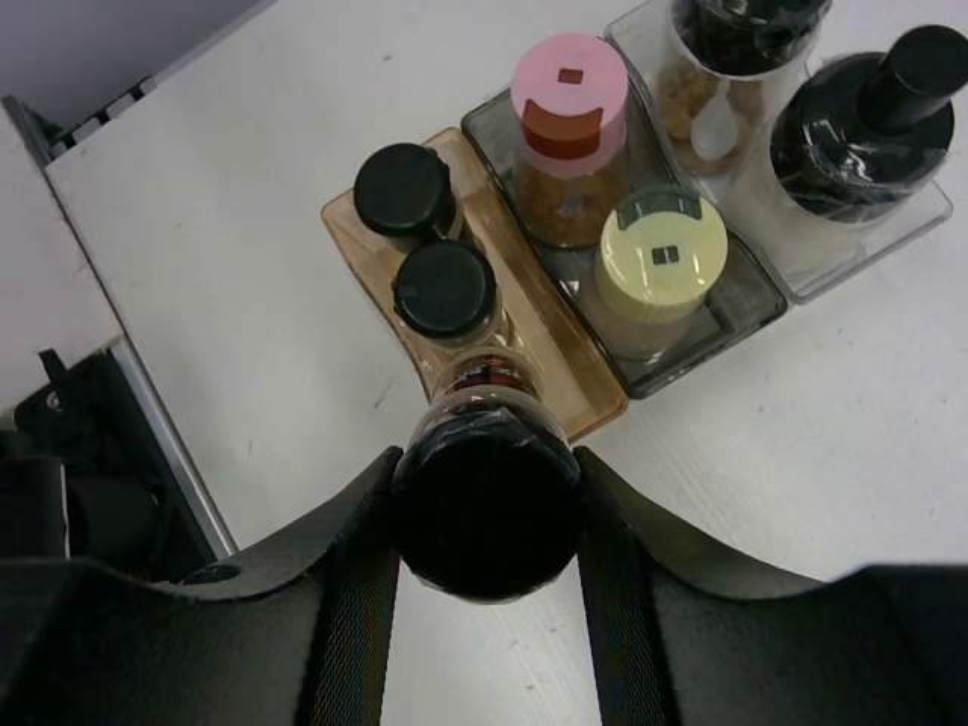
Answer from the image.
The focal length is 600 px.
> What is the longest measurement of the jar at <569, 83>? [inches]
Looks like 4 inches.
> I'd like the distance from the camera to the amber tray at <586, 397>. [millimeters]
About 321 millimeters.
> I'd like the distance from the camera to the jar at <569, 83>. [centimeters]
The camera is 23 centimeters from the jar at <569, 83>.
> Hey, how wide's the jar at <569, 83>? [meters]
Best guess: 0.04 meters.
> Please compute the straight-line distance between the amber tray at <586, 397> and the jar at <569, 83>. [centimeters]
Looks like 16 centimeters.
